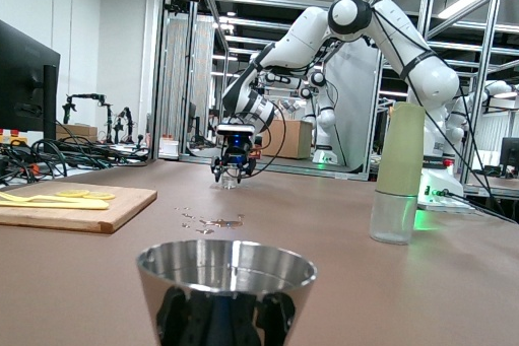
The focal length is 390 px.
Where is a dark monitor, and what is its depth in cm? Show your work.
Position in the image: (24, 67)
Edge pixels: (20, 130), (25, 34)
Apparent size = √((25 − 20)² + (130 − 34)²) = 96 px
True size ≈ 32.0 cm
Distance = focal length × true size / apparent size = 390 × 32.0 / 96 = 130.0 cm
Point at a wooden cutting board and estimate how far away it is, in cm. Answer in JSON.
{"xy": [130, 200], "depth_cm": 71.9}
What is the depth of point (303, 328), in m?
0.327
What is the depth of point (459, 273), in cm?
52.7
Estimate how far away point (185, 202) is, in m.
0.842
